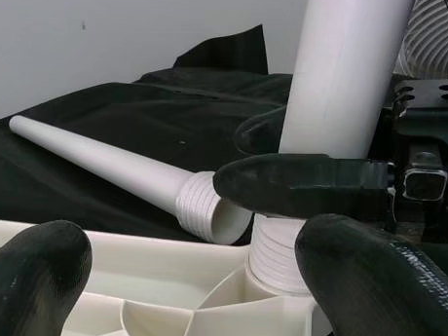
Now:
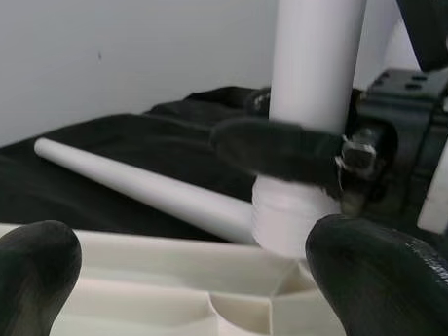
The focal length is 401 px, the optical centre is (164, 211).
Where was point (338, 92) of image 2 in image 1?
moved
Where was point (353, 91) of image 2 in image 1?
moved
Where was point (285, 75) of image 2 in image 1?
moved
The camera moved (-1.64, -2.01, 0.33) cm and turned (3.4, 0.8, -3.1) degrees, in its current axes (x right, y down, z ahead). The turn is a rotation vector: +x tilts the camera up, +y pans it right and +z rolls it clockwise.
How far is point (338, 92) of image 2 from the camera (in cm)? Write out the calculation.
Same point in image 1: it moved, so can't triangulate
Depth by eye ≈ 17.0 cm
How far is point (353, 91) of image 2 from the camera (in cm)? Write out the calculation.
Same point in image 1: it moved, so can't triangulate
Depth by eye ≈ 17.8 cm
